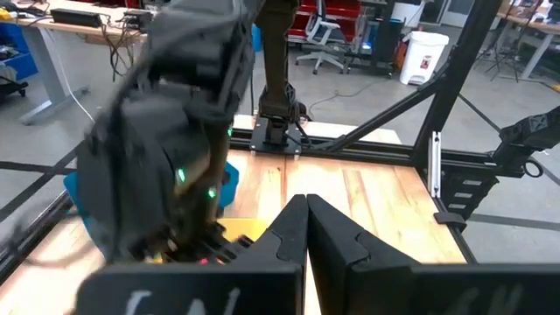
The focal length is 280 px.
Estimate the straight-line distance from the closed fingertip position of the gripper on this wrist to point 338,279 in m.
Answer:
0.044

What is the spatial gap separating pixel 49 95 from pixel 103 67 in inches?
37.52

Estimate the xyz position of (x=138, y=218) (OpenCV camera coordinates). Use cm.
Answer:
(-9.2, 3.7, 18.1)

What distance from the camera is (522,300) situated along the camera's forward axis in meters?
0.034

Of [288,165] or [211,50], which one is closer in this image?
[211,50]

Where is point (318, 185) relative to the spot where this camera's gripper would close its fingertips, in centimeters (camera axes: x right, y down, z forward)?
(7.0, 3.8, 52.4)

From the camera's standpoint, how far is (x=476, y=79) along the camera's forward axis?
4.236 meters

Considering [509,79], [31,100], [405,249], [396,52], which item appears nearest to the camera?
[405,249]

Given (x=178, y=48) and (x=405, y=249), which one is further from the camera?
(x=405, y=249)

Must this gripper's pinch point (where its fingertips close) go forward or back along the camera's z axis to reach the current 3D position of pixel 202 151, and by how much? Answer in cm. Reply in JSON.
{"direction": "forward", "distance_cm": 8.8}

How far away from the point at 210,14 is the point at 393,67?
438.7 cm

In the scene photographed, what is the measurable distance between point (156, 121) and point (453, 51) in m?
0.605

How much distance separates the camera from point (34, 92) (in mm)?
2724

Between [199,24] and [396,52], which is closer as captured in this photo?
[199,24]

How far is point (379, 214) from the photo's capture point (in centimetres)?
57.9

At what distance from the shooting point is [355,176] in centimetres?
67.6

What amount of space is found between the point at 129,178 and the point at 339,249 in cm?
14.9

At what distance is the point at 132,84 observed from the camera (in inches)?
7.84

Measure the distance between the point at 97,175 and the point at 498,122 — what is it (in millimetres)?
3826

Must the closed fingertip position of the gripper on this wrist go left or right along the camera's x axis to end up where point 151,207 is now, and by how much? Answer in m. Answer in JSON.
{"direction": "left", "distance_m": 0.090}

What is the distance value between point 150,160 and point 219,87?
0.078 metres

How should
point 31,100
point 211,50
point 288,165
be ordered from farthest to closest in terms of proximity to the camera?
1. point 31,100
2. point 288,165
3. point 211,50

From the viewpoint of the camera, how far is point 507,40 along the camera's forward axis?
4.807 metres

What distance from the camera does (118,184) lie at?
0.172 meters

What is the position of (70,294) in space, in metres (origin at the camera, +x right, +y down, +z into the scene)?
(-0.299, 0.190, 0.395)

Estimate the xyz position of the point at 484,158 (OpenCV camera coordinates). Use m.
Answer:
(0.544, -0.004, 0.755)

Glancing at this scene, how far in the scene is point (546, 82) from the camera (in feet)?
14.356
